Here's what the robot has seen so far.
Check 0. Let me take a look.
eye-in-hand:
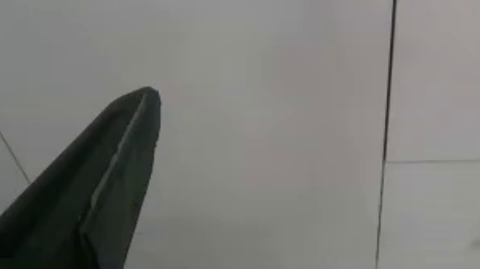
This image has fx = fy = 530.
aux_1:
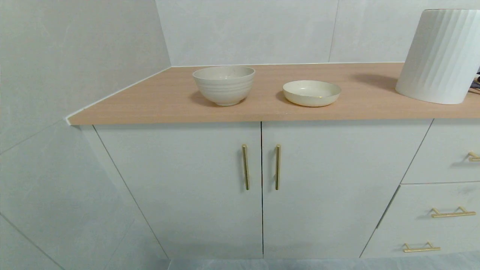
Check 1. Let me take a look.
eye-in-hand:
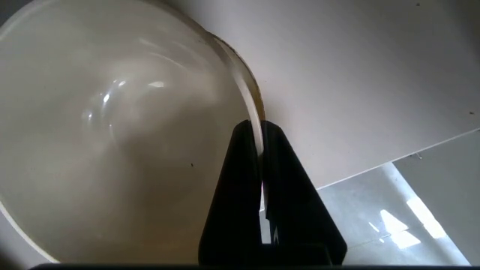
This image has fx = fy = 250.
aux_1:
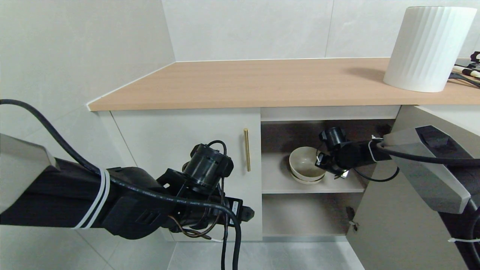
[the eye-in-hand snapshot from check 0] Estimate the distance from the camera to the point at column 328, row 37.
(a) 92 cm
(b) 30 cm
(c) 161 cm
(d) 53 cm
d
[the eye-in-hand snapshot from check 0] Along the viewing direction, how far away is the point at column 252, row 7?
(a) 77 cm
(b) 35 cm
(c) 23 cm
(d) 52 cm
d
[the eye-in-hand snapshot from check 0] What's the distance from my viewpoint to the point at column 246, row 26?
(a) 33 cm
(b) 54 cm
b
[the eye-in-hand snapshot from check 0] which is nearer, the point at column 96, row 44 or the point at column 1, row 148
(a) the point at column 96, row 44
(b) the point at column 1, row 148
a
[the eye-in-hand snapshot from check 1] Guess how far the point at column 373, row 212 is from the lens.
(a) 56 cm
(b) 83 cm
a
